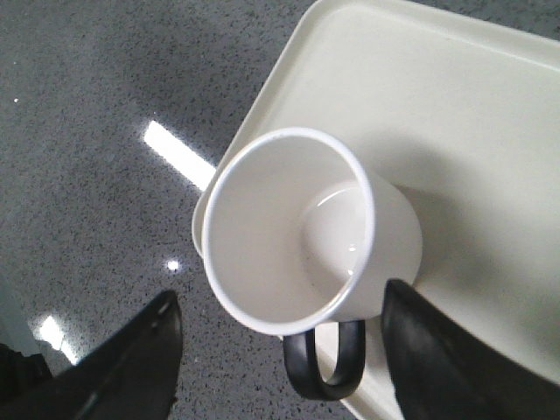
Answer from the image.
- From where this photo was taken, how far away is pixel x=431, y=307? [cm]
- 9.7 cm
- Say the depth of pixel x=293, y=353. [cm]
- 19.5 cm
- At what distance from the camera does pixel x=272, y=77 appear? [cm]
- 32.5 cm
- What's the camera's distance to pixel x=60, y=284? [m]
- 0.447 m
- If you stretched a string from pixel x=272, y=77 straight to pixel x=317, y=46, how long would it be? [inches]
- 1.6 in
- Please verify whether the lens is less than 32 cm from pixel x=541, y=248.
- yes
